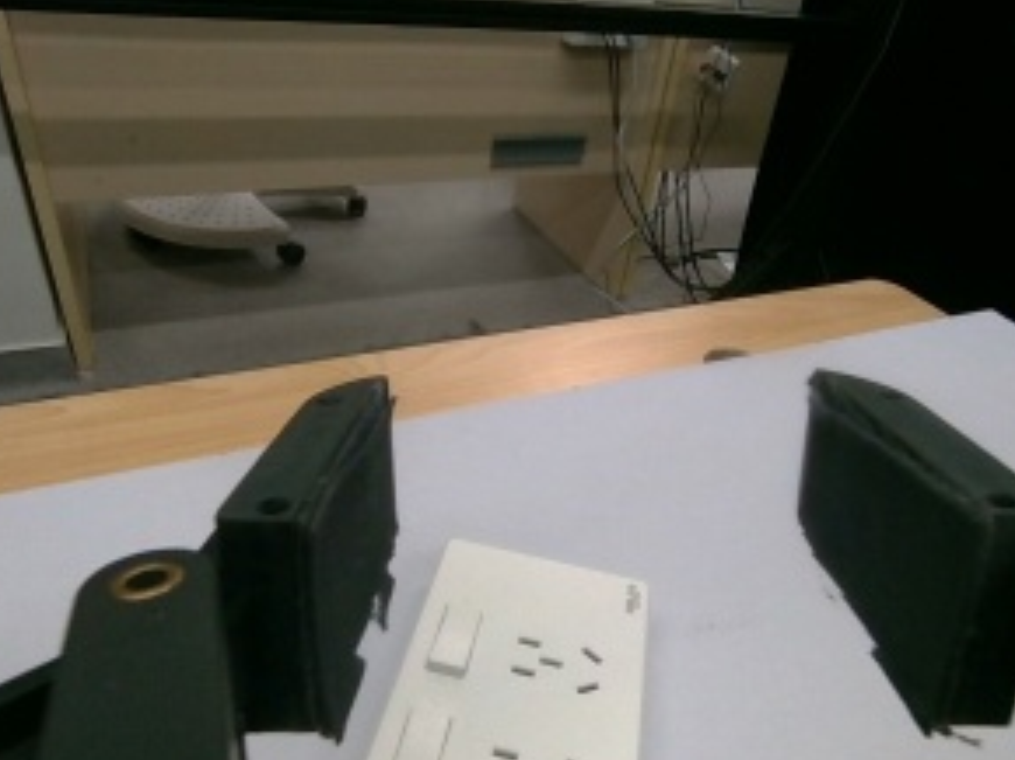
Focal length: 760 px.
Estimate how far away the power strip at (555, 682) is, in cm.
26.4
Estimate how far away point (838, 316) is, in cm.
61.7
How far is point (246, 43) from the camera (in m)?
1.218
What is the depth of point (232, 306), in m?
1.636
